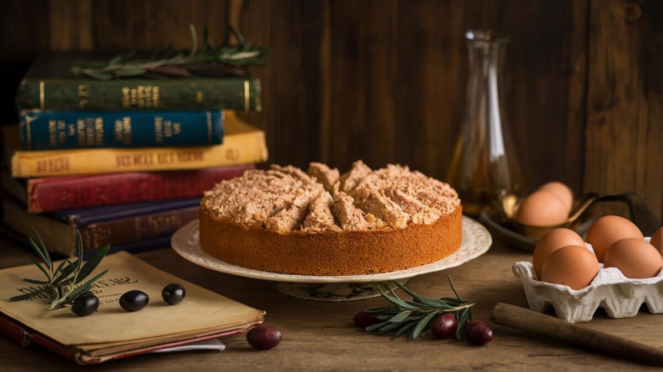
Query: What's the distance to the white cake stand from the camera position?
[a] 1.036 meters
[b] 1.911 meters
[c] 3.523 meters
Result: a
Query: What's the distance to the layered cake from the camera position?
[a] 0.275 meters
[b] 0.524 meters
[c] 0.144 meters
[d] 0.999 meters
Result: d
Query: What's the distance to the worn book cover @ column 145, row 157 from the camera position?
[a] 3.080 meters
[b] 0.767 meters
[c] 1.938 meters
[d] 1.219 meters
Result: d
Query: What's the distance to the green hardcover book @ column 129, row 90 from the camera position?
[a] 1.198 meters
[b] 0.552 meters
Result: a
